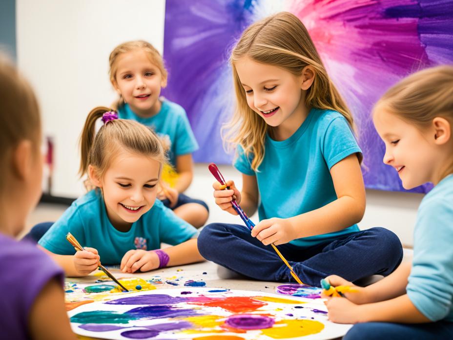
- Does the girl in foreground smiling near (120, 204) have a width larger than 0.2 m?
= yes
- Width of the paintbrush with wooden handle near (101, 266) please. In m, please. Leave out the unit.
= 0.01
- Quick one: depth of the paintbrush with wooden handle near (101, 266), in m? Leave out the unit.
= 1.91
